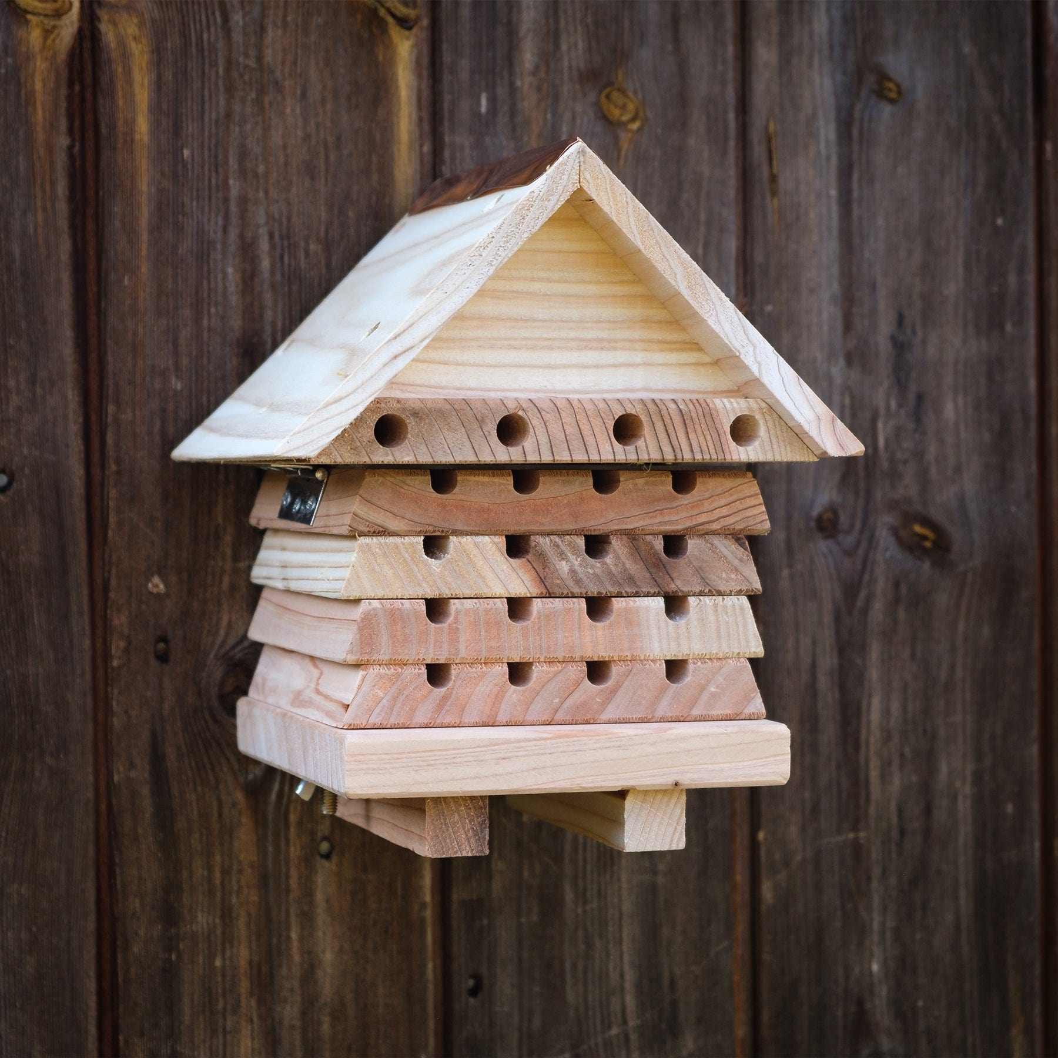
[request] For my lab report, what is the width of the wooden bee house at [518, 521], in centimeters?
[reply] 20.7 centimeters
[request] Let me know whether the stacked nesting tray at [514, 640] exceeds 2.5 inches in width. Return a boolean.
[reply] True
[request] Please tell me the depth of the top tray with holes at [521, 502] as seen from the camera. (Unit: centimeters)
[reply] 69.3 centimeters
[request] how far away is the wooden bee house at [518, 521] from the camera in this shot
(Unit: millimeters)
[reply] 691 millimeters
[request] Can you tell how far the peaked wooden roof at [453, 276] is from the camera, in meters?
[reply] 0.653 meters
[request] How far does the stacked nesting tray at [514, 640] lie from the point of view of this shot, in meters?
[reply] 0.683 meters
